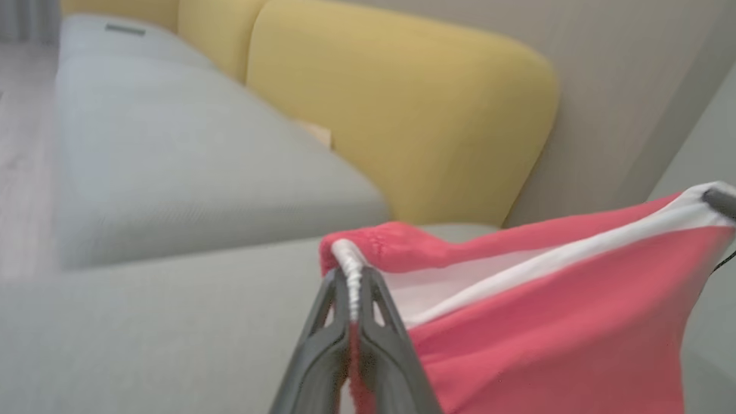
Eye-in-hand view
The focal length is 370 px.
> the spot at pixel (24,41) vs the spot at pixel (51,78), which is further away
the spot at pixel (24,41)
> What's the range from the camera to the spot at pixel (321,173)? No need to be exact.
0.8 meters
> How far is the spot at pixel (321,173) from the spot at pixel (168,3)? No need to be exact.
2.3 meters
> Give me the depth of the spot at pixel (168,3). No need to be exact.
2.3 meters
> At what distance from the camera does the spot at pixel (66,57) appear? No need to be exact.
1.2 meters
